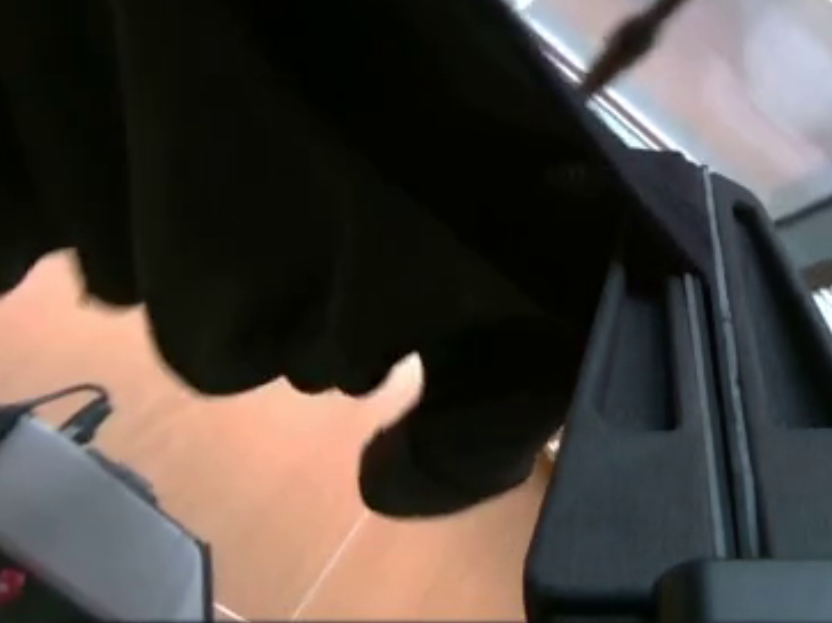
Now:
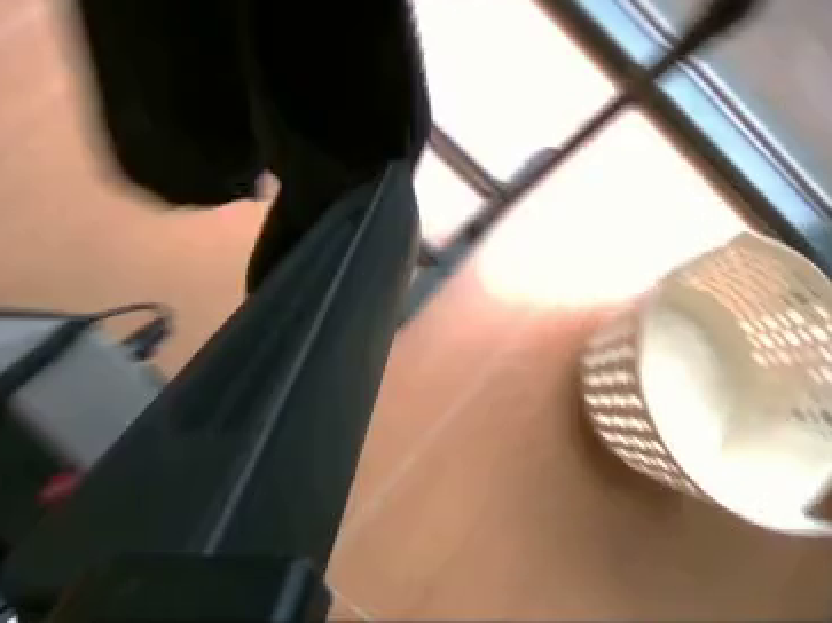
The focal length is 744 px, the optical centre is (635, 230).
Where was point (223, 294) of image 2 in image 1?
[160, 370]
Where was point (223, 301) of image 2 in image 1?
[161, 377]
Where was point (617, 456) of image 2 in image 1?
hidden
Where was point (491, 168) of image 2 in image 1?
hidden
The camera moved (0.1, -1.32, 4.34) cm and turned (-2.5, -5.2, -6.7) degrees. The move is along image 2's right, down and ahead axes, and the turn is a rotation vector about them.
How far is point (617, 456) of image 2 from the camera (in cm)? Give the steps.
Match in image 1: hidden, so can't triangulate
Estimated depth ≈ 126.1 cm
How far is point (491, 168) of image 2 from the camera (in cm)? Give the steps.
Match in image 1: hidden, so can't triangulate
Estimated depth ≈ 125.2 cm
